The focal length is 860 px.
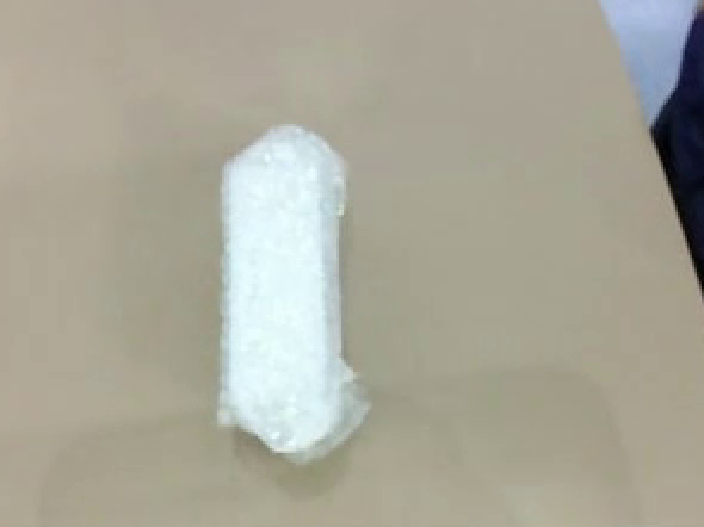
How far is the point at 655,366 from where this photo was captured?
1.688 ft

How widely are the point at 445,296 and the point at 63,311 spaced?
0.228 metres

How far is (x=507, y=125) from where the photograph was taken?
22.57 inches

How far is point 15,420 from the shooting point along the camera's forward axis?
0.469 meters

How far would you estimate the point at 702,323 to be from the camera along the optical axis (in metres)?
0.529

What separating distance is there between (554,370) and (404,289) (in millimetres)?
102

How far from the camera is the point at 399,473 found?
47.6 centimetres

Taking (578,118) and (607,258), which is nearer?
(607,258)

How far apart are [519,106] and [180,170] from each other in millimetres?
229

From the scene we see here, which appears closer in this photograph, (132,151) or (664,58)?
(132,151)

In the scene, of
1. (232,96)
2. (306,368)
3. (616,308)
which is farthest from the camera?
(232,96)

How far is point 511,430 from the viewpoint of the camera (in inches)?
19.35

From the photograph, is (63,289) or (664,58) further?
(664,58)

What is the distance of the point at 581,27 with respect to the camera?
61.4 centimetres

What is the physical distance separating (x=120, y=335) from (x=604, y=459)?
0.961ft

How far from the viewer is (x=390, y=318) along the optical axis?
0.512 metres

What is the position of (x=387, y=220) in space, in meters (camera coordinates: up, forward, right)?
(0.027, 0.537, 0.022)

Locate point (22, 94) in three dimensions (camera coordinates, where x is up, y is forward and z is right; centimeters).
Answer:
(11.8, 55.5, -22.0)

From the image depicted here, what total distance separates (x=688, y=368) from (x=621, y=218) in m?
0.107

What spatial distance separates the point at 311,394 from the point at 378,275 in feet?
0.436

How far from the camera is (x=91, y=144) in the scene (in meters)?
0.543

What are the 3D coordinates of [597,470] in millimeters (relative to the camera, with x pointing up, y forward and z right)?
(-119, 486, 144)

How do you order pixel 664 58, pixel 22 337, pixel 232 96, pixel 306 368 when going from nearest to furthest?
pixel 306 368
pixel 22 337
pixel 232 96
pixel 664 58
